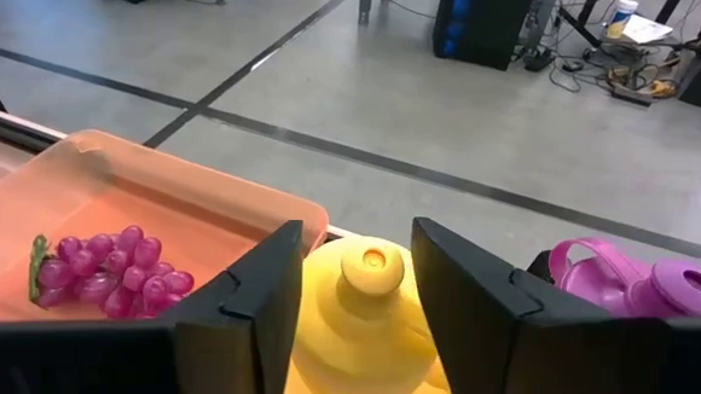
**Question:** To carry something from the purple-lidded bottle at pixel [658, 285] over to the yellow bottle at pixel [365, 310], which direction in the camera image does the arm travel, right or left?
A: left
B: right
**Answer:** A: left

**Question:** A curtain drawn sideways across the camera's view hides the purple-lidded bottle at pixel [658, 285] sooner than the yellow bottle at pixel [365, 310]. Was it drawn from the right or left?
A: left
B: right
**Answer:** B: right

